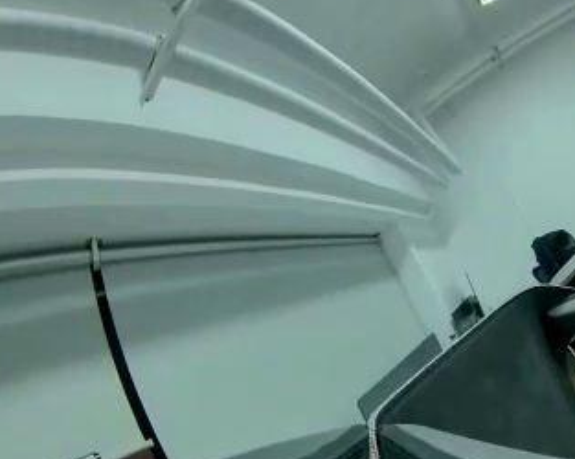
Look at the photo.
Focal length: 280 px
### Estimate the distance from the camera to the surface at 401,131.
53.9in.

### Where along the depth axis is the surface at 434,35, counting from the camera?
87.1in.

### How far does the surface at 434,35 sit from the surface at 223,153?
96.7in.

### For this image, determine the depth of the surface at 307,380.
40.1in.

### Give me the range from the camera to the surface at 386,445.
3.1in.

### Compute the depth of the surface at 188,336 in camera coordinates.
35.2in.

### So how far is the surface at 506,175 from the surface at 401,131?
64.9in.

